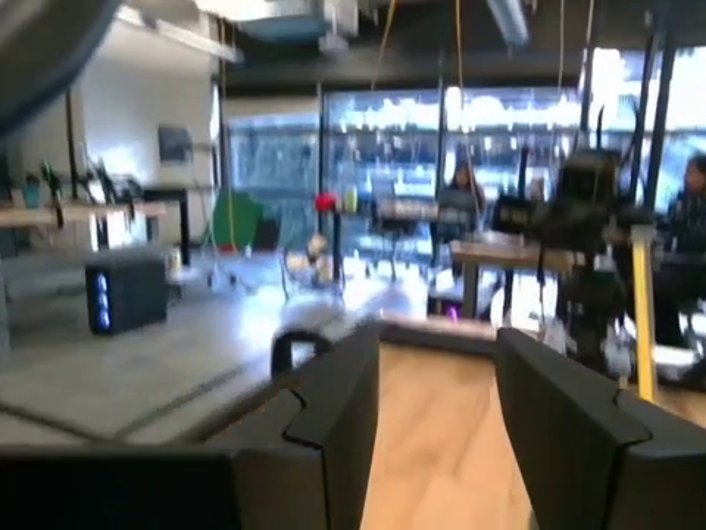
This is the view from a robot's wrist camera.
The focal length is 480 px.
1. At what distance from the camera does the point at (394, 195) appear (m)? A rough figure will do.
Approx. 4.9m
2. What is the depth value of the point at (78, 309) (m)? A rough figure will do.
Approx. 4.2m
3. Judging by depth only, is the point at (515, 486) nearer to the viewer than the point at (568, 24)? True or false?
True
4. which one closer to camera, the point at (675, 289) or the point at (555, 479)?
The point at (555, 479)
